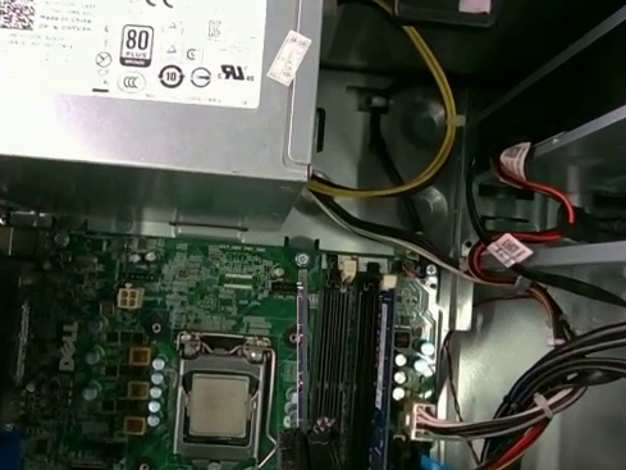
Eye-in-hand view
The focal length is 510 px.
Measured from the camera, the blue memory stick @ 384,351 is 27.0 centimeters away.
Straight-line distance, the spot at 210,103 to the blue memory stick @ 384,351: 17.5 centimeters.
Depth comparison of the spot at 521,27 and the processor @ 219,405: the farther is the processor @ 219,405.
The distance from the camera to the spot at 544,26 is 21.9 centimeters.
